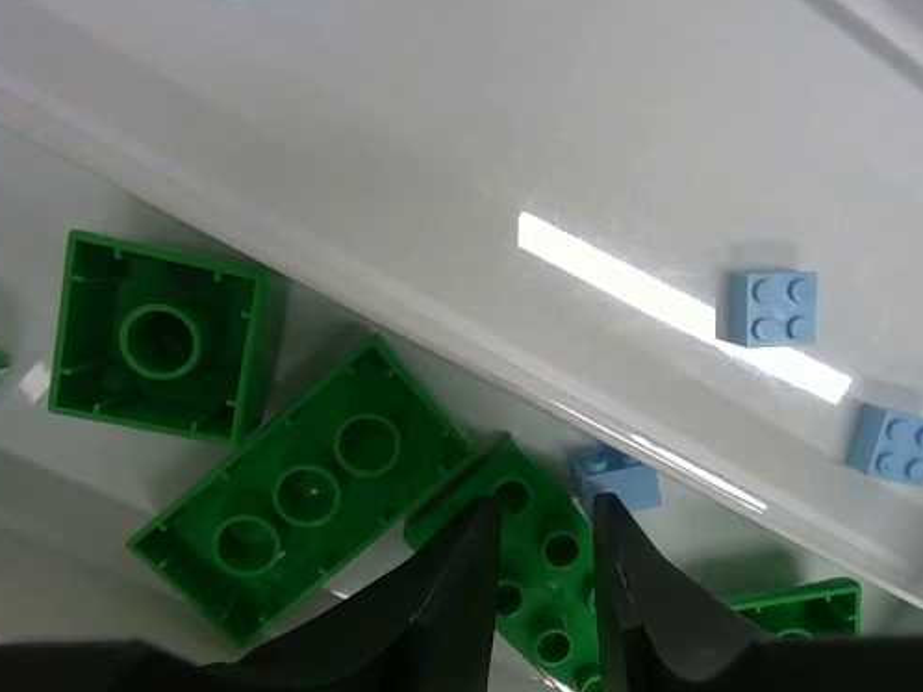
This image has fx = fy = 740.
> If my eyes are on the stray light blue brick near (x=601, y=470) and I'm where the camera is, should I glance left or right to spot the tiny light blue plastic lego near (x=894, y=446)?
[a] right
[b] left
[a]
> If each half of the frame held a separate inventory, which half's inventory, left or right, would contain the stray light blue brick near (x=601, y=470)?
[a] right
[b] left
[a]
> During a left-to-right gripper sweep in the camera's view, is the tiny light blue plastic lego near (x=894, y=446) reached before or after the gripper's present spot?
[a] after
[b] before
[a]
